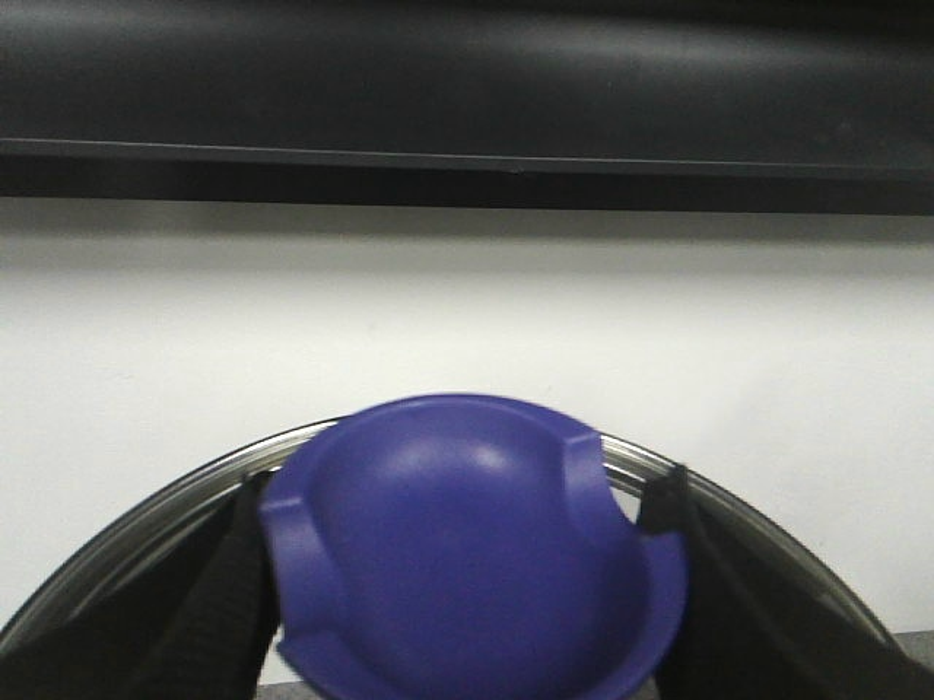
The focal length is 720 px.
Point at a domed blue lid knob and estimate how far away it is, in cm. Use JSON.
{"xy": [458, 557], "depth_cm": 11.1}
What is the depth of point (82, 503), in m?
0.388
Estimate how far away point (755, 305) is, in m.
0.417
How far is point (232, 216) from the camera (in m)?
0.358
